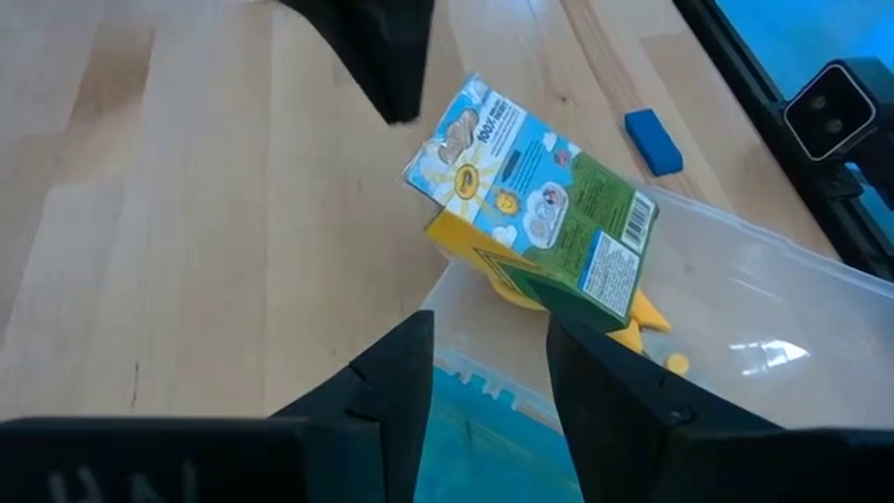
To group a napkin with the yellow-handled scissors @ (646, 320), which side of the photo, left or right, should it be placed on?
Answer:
right
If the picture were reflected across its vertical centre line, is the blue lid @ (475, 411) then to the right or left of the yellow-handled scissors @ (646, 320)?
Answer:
right
